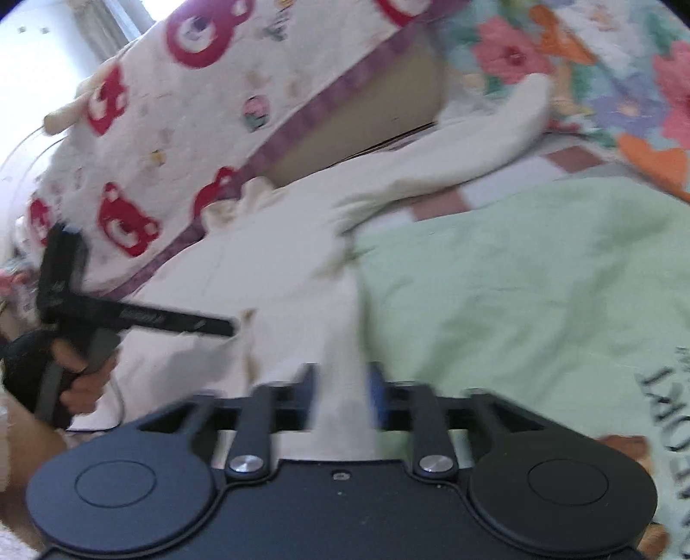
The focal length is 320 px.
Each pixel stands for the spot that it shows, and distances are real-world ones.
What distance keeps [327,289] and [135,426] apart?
0.866 ft

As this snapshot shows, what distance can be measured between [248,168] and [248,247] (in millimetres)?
261

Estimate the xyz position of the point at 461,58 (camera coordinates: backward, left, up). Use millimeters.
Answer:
(-456, -230, 461)

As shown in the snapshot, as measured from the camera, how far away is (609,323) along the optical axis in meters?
0.164

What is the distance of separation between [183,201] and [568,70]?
0.899 meters

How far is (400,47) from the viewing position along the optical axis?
0.451m

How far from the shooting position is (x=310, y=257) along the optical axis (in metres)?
0.385

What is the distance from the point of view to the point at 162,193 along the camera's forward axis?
71.1cm

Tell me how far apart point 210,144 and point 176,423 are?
0.727 m

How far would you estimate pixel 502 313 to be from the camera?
0.212 meters

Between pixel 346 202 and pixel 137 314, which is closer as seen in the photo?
pixel 137 314

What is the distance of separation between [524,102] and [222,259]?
569mm

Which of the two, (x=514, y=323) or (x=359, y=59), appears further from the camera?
(x=359, y=59)

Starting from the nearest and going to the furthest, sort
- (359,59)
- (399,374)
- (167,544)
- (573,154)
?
1. (167,544)
2. (399,374)
3. (573,154)
4. (359,59)

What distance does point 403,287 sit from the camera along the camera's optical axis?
283 mm

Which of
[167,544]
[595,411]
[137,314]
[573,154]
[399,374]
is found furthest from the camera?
[573,154]

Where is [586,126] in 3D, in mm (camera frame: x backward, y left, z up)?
(-304, -346, 242)

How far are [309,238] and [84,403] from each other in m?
0.332

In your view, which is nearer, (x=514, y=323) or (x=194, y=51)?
(x=514, y=323)

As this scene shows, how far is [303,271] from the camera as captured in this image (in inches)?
14.64

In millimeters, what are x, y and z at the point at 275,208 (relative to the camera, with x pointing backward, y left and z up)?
(-591, 128, 172)

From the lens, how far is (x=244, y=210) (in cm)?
63.6

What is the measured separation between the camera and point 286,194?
61.3 cm
